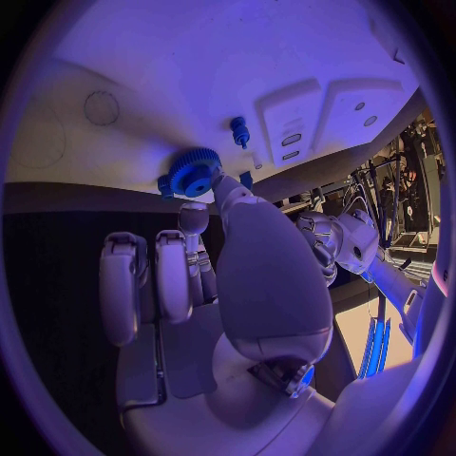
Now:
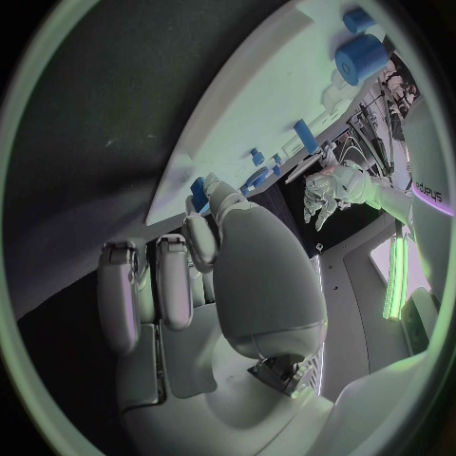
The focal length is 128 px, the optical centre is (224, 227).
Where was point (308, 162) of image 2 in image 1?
[292, 207]
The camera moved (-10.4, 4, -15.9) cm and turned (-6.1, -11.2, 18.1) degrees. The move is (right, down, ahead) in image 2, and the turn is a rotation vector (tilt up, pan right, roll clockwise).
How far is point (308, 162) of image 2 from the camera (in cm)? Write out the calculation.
Same point in image 1: (292, 207)
Lens distortion: too large to triangulate
Depth by eye ≈ 135.7 cm
